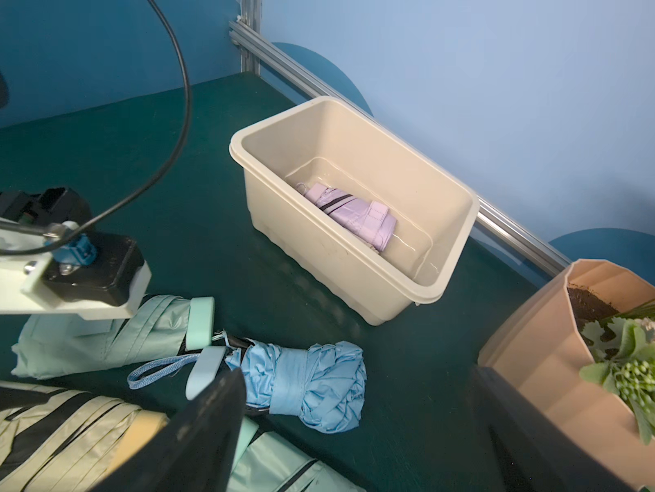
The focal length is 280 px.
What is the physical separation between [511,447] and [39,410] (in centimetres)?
34.5

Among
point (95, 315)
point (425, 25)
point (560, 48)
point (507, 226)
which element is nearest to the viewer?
point (95, 315)

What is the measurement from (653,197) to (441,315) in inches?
12.74

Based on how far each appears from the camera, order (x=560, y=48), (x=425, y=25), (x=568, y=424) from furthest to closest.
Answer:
(x=425, y=25) → (x=560, y=48) → (x=568, y=424)

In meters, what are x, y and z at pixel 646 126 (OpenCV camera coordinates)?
(0.405, -0.140, 0.306)

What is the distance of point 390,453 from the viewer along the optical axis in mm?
320

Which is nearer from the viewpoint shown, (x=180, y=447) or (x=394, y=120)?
(x=180, y=447)

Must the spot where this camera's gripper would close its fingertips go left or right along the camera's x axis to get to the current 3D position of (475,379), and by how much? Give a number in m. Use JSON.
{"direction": "right", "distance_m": 0.041}

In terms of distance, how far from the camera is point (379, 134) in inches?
16.42

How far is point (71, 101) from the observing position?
49.9cm

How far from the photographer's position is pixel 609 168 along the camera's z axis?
0.347 metres

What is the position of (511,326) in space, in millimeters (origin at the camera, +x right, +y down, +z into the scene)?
(245, 99, 348)

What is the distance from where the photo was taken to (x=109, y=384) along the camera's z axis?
0.310 m

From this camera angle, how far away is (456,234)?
1.163 ft

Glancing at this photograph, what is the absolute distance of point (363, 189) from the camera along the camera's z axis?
0.476m

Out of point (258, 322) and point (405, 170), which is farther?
point (405, 170)

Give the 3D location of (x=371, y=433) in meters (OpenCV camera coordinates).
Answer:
(0.053, 0.203, 0.327)

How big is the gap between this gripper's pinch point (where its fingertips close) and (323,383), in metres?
0.211

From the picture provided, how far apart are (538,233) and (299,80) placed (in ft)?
1.840

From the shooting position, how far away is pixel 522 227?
0.461m

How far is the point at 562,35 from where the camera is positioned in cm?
32.0

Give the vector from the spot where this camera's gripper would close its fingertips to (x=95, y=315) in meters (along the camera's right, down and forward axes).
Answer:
(-0.153, -0.007, 0.092)

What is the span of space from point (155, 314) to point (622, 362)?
465mm

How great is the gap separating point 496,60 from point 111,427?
60.8cm

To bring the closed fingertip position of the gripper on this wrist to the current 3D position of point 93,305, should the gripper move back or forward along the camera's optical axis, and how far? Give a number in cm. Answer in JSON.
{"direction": "forward", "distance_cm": 8.2}

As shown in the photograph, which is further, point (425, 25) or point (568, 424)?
point (425, 25)

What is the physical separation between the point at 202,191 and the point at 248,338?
9.84 inches
